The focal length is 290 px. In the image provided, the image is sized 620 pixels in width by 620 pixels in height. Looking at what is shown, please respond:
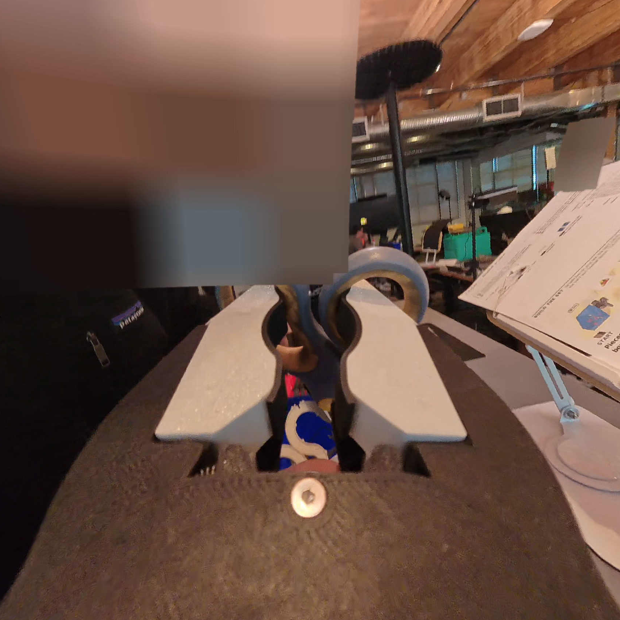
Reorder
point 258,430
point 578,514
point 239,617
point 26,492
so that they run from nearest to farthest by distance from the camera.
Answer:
1. point 239,617
2. point 258,430
3. point 26,492
4. point 578,514

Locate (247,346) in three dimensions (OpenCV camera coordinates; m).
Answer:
(-0.018, 0.010, 0.086)

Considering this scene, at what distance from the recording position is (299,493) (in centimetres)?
5.3

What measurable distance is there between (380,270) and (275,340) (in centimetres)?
4.5

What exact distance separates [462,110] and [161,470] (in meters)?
6.336

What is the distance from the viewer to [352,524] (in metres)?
0.048

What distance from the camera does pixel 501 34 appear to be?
341.2cm

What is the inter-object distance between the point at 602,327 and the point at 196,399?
0.378 m

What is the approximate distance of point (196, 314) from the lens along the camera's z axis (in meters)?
0.431

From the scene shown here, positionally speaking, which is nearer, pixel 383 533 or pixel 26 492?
pixel 383 533

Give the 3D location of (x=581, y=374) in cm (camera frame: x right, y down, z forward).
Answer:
(27.3, 6.3, 29.8)

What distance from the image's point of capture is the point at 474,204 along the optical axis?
227.7 cm

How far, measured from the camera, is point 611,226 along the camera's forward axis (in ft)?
1.122

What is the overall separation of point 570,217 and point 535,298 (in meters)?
0.162

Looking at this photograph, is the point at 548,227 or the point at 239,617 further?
the point at 548,227

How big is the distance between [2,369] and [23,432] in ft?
0.155

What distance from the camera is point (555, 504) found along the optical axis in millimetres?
54

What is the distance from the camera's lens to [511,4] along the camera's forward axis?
319.6 cm

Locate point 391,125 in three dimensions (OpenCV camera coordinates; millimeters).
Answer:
(348, -796, 1214)

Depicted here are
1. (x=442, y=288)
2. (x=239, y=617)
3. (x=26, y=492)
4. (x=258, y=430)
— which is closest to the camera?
(x=239, y=617)

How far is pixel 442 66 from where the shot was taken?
173.50 inches

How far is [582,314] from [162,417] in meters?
0.400
